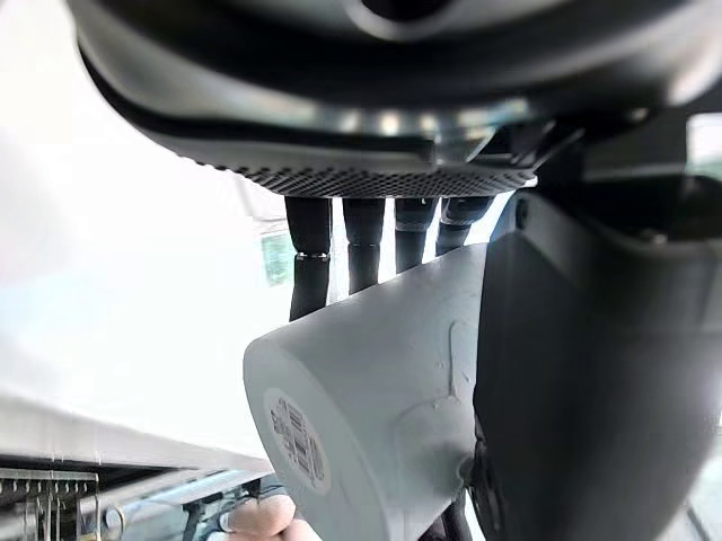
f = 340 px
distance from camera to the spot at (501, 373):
57 millimeters
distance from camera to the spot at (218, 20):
39 millimeters
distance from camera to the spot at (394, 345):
78 millimeters
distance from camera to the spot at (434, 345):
80 millimeters
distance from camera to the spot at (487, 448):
63 millimeters
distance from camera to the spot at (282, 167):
62 millimeters
